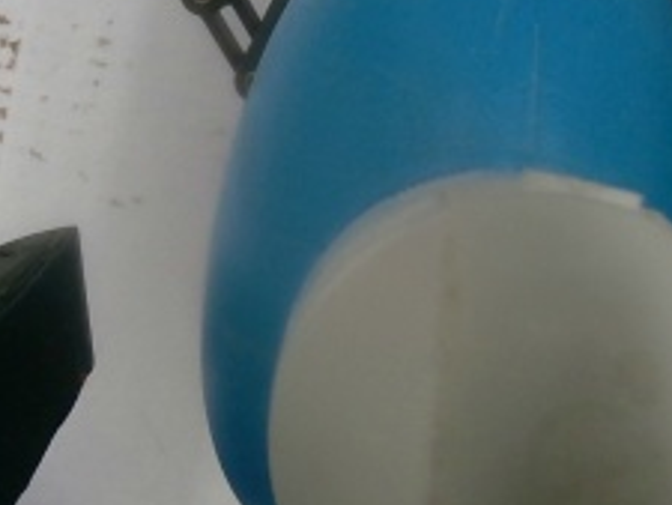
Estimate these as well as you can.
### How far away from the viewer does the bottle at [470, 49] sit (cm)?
~7.7 centimeters

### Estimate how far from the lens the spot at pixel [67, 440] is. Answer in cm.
~33.1 centimeters

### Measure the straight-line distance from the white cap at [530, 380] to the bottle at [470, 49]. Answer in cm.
~3.9 centimeters

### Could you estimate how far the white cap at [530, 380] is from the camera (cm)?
~6.3 centimeters

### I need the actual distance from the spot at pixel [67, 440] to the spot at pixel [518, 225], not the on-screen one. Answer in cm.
~32.6 centimeters

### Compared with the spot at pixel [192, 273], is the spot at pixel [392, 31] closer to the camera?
yes

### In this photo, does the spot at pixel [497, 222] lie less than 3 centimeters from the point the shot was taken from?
no

